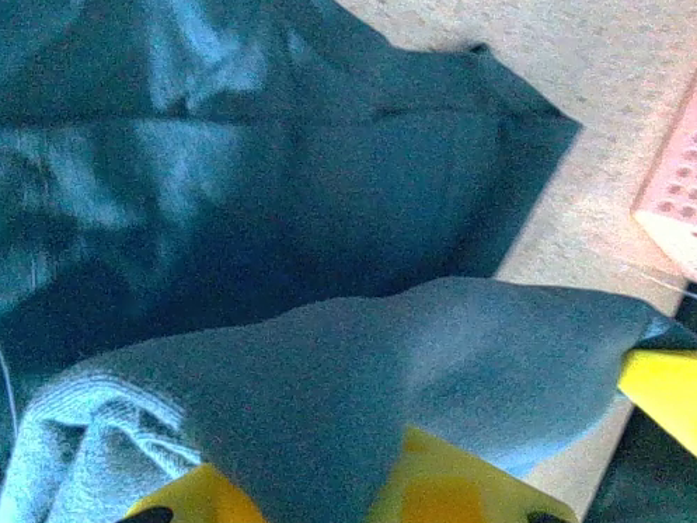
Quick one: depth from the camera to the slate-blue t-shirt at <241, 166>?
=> Its depth is about 18.8 cm.
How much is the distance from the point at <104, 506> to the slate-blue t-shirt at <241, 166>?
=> That's roughly 11.2 cm.
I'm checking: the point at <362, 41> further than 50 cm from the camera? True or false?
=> false
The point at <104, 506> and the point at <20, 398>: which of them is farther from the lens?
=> The point at <20, 398> is further.
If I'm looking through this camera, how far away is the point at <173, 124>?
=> Estimated at 16.7 cm.
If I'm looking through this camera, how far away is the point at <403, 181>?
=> The point at <403, 181> sits about 24.0 cm away.
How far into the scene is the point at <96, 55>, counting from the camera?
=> Roughly 14.8 cm from the viewpoint.
